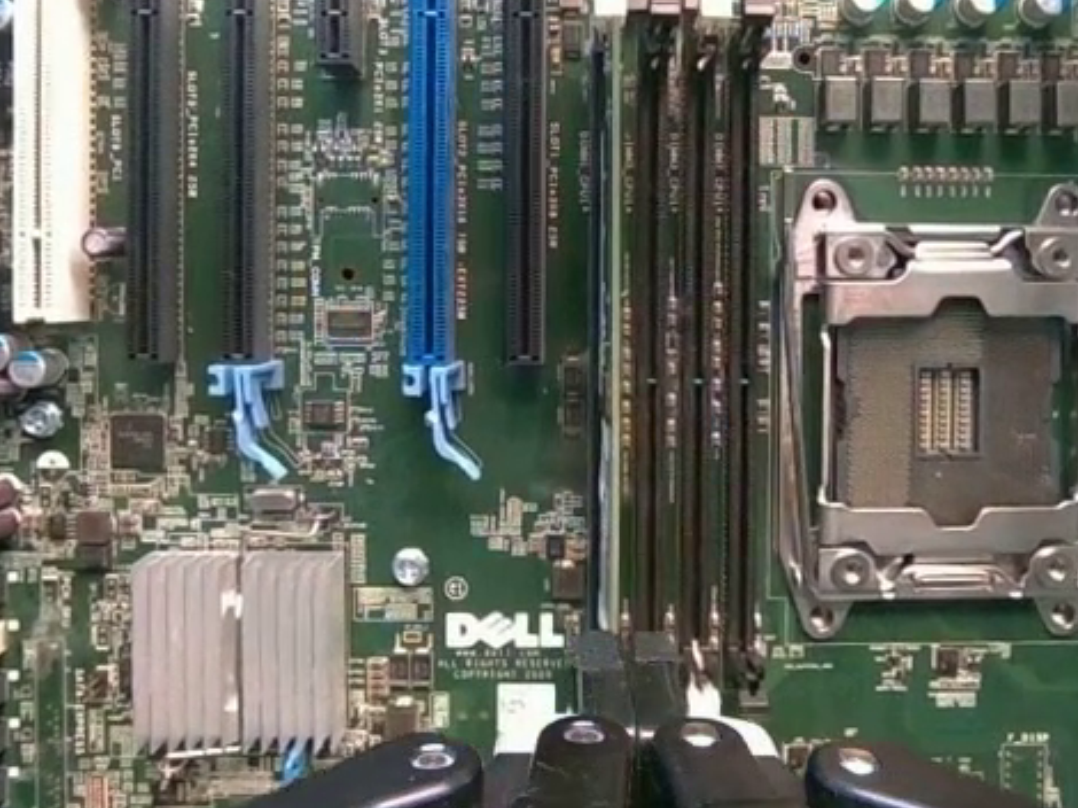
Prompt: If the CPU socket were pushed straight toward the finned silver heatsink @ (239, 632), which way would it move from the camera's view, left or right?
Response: Left.

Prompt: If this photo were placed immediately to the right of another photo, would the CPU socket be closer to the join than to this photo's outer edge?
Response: No.

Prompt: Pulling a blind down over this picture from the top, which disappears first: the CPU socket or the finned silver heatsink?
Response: The CPU socket.

